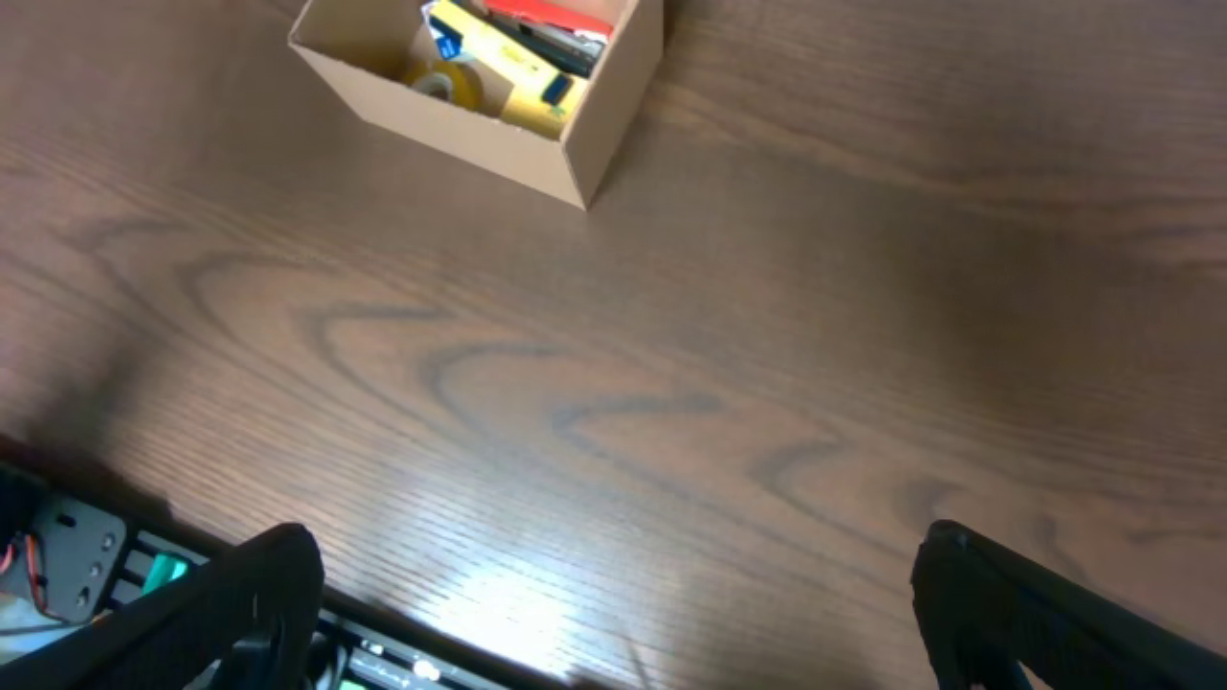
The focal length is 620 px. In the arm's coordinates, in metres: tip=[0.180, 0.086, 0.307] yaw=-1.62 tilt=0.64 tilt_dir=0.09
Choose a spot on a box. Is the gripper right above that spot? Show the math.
Box: at (359, 39)
Where the gripper would land: (657, 493)
Error right in the picture ≈ -0.196 m
Error up in the picture ≈ 0.298 m
Picture right, in the arm's axes = (cos(yaw), sin(yaw)) = (cos(-1.62), sin(-1.62)) = (-0.049, -0.999)
Picture up, in the arm's axes = (-sin(yaw), cos(yaw)) = (0.999, -0.049)
Move = error right × picture right + error up × picture up = -0.196 × (-0.049, -0.999) + 0.298 × (0.999, -0.049) = (0.307, 0.181) m
New position = tip + move = (0.180, 0.086) + (0.307, 0.181) = (0.487, 0.267) m
Length of the move = √(0.307² + 0.181²) = 0.356 m
Lined up (within 0.02 m)? 0.356 ≥ 0.02, so no
